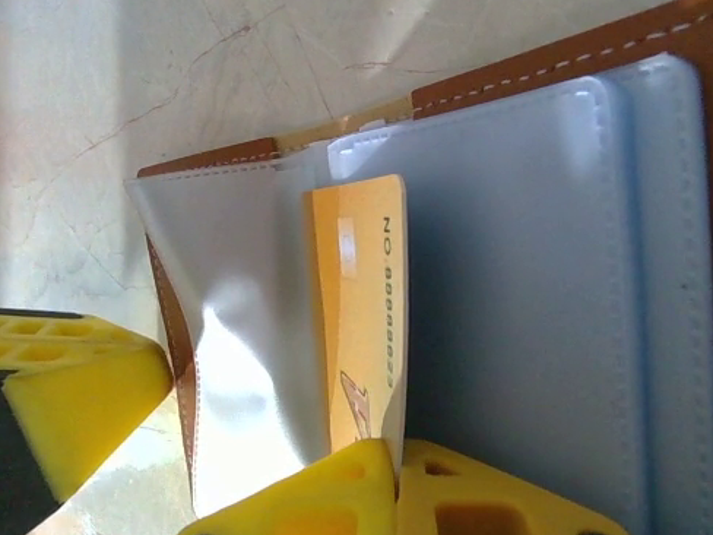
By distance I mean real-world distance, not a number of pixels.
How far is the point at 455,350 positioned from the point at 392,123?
0.04 m

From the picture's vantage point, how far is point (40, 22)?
223mm

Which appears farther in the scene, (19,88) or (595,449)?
(19,88)

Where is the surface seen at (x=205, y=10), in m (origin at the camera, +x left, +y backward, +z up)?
(0.038, -0.145, 0.065)

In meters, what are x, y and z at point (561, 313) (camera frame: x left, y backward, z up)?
(-0.028, -0.077, -0.006)

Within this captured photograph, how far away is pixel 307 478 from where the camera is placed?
78mm

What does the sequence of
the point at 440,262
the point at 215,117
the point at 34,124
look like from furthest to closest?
1. the point at 34,124
2. the point at 215,117
3. the point at 440,262

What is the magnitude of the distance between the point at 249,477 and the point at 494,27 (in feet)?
0.40

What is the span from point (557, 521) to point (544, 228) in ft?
0.12

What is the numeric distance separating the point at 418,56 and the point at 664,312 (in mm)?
60

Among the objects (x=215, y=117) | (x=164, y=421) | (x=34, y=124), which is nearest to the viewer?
(x=215, y=117)

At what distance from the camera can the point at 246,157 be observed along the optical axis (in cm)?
14.0

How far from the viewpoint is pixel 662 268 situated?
0.222 ft

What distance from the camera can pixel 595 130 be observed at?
0.227 ft

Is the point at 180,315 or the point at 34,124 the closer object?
the point at 180,315

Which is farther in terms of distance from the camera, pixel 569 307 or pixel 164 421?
pixel 164 421

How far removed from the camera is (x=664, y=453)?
0.232 ft

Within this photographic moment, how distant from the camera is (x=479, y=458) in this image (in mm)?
91

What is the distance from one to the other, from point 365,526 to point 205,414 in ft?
0.34

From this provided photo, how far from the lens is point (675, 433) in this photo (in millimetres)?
70

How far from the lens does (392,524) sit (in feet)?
0.21

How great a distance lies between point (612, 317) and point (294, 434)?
3.19 inches

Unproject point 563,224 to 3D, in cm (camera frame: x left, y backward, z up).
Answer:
(-2.7, -7.5, 0.6)
